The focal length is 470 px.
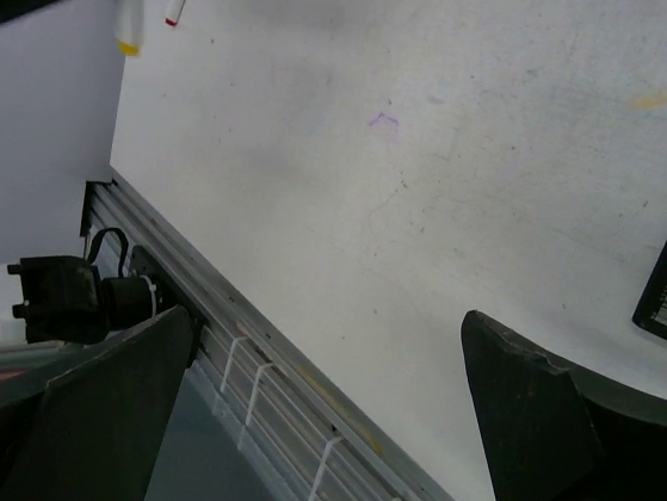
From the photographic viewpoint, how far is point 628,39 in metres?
0.209

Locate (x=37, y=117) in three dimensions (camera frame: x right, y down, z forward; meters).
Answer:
(-0.431, -0.194, 0.693)

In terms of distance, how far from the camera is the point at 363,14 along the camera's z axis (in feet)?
1.089

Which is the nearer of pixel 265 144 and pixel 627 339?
pixel 627 339

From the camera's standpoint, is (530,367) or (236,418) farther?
(236,418)

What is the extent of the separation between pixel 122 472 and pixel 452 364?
20.5cm

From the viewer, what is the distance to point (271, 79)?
0.412 m

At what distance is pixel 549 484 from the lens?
3.36 inches

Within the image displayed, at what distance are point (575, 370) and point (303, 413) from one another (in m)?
0.315

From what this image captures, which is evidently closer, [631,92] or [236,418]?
[631,92]

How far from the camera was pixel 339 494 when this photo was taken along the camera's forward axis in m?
0.343

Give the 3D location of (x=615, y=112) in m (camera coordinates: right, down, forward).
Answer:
(0.129, -0.063, 0.212)

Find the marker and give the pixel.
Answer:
[129,18]

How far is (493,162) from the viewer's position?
25.6 cm

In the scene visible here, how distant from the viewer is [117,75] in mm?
724

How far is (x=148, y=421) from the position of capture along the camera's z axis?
12.0 centimetres

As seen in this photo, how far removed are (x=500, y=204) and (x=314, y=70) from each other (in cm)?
19.6

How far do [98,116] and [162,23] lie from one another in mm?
235
